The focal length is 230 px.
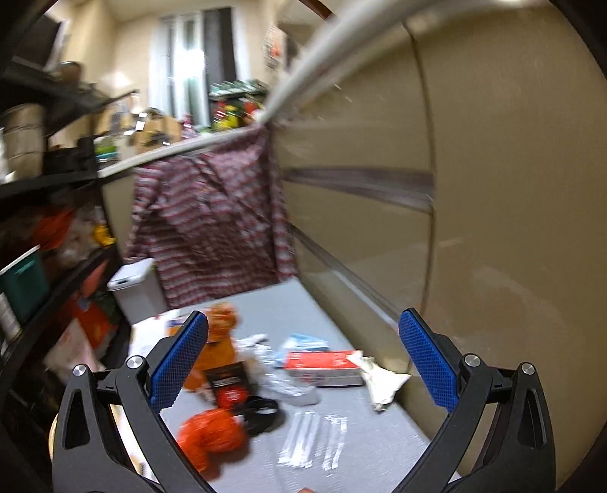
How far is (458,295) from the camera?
17.2 cm

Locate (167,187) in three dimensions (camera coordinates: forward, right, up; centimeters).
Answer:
(93.9, -63.8, 28.8)

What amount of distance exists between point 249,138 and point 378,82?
26.98 inches

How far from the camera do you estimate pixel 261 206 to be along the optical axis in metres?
0.818

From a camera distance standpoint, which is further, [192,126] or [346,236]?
[192,126]

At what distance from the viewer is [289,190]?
684mm

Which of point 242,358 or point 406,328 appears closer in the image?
point 406,328

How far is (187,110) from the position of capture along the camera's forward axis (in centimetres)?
135.0

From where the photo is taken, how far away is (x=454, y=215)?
16.5cm

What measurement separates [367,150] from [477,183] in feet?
0.538

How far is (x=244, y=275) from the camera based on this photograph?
3.610ft

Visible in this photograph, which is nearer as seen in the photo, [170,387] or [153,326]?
[170,387]

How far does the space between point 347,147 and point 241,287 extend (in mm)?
941

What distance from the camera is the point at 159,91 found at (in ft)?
3.912

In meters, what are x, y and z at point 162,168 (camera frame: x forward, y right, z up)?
(0.889, -0.647, 0.371)

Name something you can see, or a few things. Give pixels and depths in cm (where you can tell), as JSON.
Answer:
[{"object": "red-and-white carton", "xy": [326, 362], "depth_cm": 35.1}, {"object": "crumpled orange plastic bag", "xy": [210, 436], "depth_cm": 22.2}, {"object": "grey mat", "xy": [353, 448]}, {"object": "clear wrapper", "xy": [315, 440]}, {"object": "orange snack bag", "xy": [220, 341], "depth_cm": 32.9}, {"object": "red circle", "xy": [232, 397], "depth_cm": 31.2}]

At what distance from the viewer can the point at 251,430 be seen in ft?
0.881

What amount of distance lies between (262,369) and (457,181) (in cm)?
40.7
